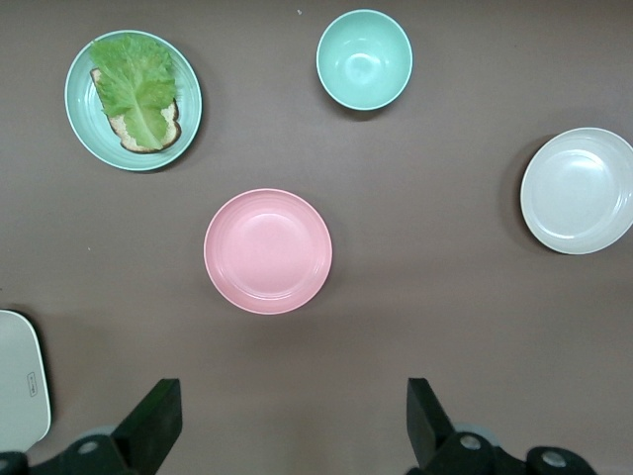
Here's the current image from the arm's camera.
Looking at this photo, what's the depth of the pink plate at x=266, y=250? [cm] 61.7 cm
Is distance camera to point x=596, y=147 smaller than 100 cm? yes
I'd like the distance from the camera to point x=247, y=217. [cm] 60.9 cm
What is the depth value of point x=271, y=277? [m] 0.622 m
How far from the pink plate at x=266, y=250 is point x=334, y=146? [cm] 19.6 cm
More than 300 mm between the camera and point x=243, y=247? yes
